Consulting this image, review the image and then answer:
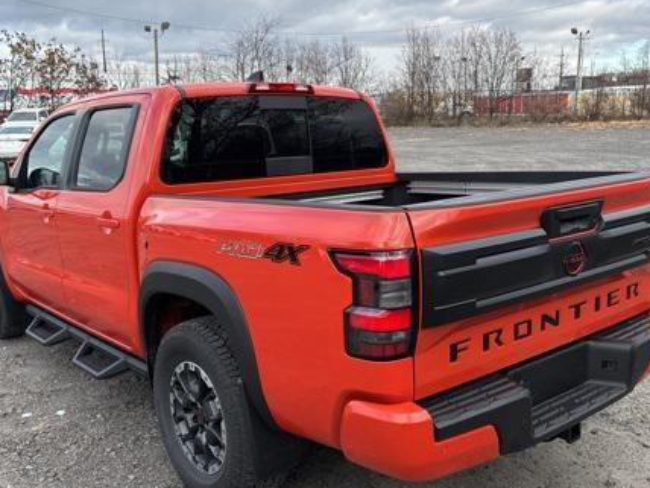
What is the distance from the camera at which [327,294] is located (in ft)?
8.00

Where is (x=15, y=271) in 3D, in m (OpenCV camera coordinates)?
(-2.16, 0.19, 5.09)

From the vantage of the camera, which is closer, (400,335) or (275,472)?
(400,335)

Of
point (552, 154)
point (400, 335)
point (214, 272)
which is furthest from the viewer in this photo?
point (552, 154)

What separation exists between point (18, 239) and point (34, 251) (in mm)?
298

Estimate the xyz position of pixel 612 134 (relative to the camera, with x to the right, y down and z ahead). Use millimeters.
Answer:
(12388, -4702, 30929)

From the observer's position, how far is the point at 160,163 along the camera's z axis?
11.6 feet

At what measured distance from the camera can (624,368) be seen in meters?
3.00

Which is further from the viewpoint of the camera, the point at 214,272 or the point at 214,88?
the point at 214,88

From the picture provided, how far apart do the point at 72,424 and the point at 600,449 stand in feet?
9.53

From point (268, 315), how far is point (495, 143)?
27619 mm

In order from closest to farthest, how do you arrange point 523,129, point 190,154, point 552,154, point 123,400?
point 190,154 → point 123,400 → point 552,154 → point 523,129

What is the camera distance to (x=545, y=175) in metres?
4.10

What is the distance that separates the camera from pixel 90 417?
13.9ft

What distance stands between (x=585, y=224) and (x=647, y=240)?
532mm

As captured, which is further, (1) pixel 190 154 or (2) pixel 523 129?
(2) pixel 523 129

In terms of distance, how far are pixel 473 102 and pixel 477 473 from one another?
47.8m

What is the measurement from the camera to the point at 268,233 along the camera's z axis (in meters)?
2.67

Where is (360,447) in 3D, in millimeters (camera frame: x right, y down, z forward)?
(121, 688, 2421)

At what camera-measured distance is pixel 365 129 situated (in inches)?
177

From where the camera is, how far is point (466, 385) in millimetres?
2593

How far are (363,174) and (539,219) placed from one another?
74.5 inches

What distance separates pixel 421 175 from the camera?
15.2 feet
